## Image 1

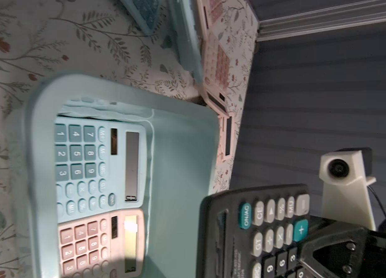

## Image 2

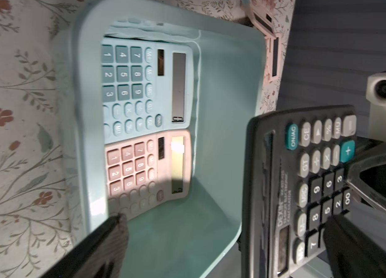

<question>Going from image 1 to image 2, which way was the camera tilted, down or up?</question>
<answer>Down.</answer>
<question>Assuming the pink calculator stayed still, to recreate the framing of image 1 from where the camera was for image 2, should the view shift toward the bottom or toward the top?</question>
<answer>Toward the top.</answer>
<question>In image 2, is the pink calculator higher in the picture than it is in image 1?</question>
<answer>Yes.</answer>
